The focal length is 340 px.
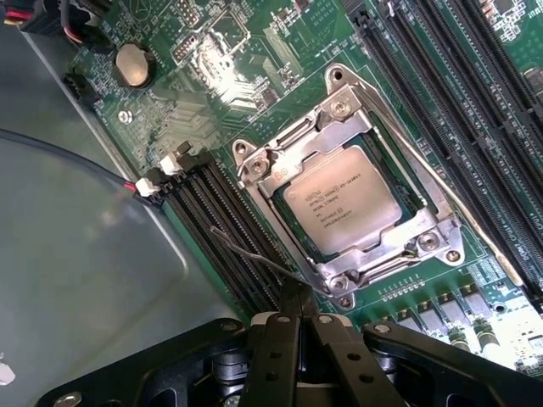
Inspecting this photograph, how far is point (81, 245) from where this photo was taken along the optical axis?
0.15 metres

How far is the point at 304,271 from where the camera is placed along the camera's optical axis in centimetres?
17.5

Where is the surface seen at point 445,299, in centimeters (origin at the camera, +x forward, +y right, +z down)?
(15.2, 8.0, 4.2)

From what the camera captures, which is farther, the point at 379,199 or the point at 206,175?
the point at 206,175

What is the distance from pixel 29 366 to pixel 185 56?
0.14m

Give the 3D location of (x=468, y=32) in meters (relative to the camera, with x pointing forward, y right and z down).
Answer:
(0.122, 0.073, -0.065)

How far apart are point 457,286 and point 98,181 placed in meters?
0.18

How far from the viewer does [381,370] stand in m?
0.08

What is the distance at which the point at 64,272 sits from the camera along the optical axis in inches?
5.30

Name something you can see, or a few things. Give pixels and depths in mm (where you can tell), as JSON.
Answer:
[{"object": "thin wire lever", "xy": [255, 257]}, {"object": "coin battery", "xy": [133, 64], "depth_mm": 169}, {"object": "cpu", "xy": [341, 209], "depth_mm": 152}]

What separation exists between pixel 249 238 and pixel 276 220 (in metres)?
0.02

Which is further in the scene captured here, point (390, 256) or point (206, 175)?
point (206, 175)

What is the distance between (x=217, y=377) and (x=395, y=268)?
0.10m

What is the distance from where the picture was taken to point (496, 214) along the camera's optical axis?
5.38 inches

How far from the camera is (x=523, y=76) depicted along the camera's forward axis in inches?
4.84

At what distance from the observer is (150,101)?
0.582ft

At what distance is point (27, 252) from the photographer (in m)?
0.13

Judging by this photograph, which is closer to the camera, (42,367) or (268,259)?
(42,367)
